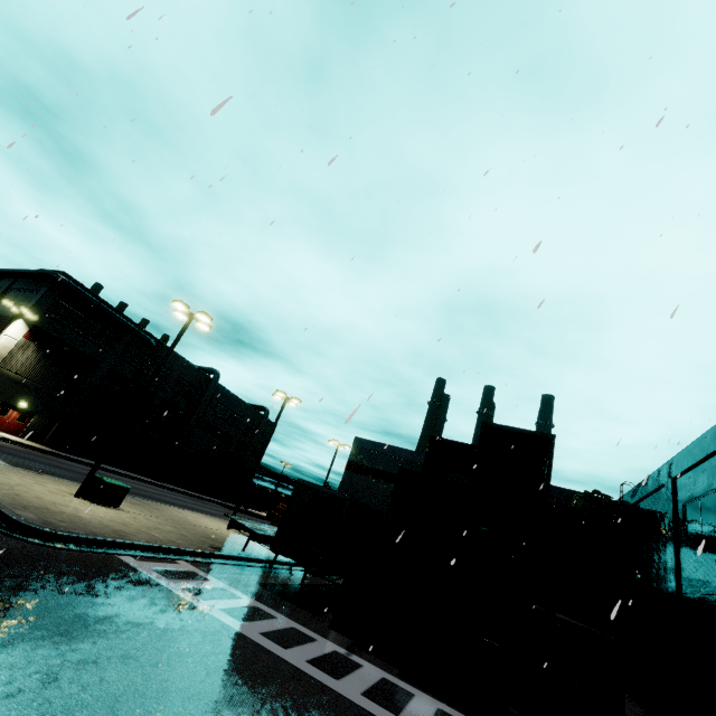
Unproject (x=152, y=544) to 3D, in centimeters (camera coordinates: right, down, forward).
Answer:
(-706, 640, 1230)

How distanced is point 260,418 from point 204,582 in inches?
2088

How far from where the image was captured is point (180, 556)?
43.0 ft

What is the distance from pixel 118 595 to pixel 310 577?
13.6 meters

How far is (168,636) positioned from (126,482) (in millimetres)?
31503

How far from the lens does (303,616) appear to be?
1173 centimetres

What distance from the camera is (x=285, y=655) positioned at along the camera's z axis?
321 inches

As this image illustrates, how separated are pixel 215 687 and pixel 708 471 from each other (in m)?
19.0

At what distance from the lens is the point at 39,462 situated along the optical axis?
24219 mm

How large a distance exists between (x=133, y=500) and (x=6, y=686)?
64.0 feet

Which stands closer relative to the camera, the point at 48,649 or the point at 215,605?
the point at 48,649

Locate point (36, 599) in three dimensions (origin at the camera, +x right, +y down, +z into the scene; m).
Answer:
(-5.83, 4.37, 6.48)

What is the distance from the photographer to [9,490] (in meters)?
12.3

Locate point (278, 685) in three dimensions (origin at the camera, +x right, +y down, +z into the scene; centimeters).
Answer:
(-149, 611, 668)

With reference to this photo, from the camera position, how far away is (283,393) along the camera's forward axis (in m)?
27.0

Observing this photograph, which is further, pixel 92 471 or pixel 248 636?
pixel 92 471

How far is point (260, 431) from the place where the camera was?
2376 inches

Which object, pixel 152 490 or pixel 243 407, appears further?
pixel 243 407

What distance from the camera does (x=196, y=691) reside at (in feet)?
18.2

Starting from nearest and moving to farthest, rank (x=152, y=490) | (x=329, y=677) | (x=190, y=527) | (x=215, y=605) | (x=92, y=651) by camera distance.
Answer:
1. (x=92, y=651)
2. (x=329, y=677)
3. (x=215, y=605)
4. (x=190, y=527)
5. (x=152, y=490)

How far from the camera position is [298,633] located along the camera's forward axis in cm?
988

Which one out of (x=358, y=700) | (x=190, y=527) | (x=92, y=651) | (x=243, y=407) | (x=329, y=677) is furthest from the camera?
(x=243, y=407)

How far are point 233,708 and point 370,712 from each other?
10.1 feet
